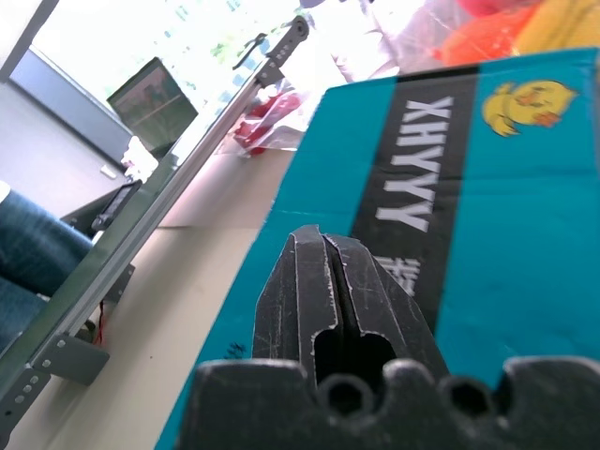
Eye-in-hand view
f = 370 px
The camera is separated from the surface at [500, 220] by 130 millimeters.
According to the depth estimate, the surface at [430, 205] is 147 millimeters from the camera.
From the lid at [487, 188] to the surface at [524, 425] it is 110 millimeters.
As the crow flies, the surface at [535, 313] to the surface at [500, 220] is 35 millimeters.
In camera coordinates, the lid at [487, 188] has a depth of 140 millimeters.
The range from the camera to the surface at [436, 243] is 135 millimeters.
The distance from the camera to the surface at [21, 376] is 365 millimeters.
